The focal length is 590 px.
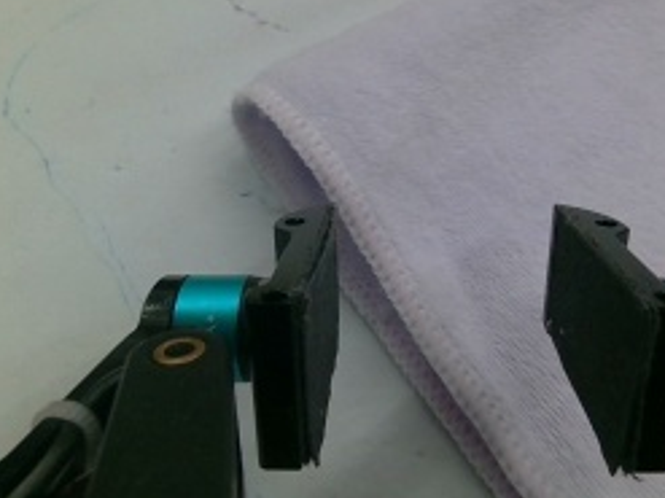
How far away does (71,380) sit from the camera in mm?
127

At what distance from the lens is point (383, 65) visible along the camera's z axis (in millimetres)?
161

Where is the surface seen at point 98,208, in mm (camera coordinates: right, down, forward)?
(-56, -10, 146)

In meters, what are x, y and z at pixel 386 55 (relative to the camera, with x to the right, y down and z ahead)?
(0.016, -0.055, 0.164)

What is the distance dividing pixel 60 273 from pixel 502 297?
10.2 cm

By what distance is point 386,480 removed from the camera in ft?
0.39

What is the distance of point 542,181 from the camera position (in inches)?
6.04

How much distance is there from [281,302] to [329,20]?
131mm

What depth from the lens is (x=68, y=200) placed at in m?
0.15

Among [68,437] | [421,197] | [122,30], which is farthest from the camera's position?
[122,30]

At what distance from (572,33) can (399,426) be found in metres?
0.14

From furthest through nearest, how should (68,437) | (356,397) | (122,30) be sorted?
(122,30), (356,397), (68,437)

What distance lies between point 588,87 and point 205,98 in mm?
113

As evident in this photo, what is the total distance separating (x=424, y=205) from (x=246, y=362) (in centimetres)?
8.1

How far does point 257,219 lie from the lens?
145 mm

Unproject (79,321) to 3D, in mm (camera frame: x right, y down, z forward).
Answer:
(-54, 16, 133)

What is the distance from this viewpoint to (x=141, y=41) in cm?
17.2

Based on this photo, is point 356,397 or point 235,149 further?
point 235,149

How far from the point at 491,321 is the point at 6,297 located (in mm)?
108

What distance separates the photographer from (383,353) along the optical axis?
0.13 meters

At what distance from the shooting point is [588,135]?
16.2cm

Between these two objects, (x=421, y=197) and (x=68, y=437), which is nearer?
(x=68, y=437)

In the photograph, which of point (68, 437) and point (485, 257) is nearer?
point (68, 437)
